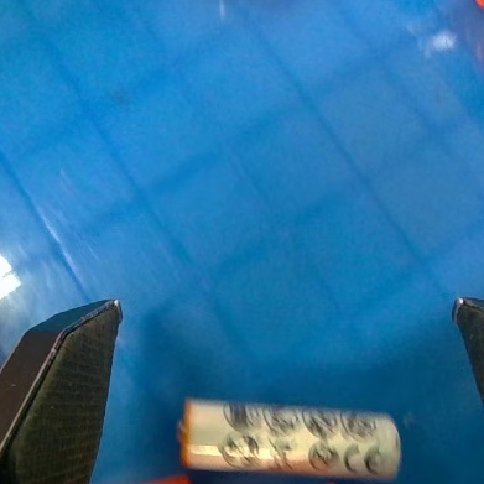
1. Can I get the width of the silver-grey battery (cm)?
approximately 1.4 cm
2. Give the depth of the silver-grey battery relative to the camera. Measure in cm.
approximately 10.7 cm
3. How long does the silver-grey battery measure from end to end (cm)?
approximately 4.9 cm
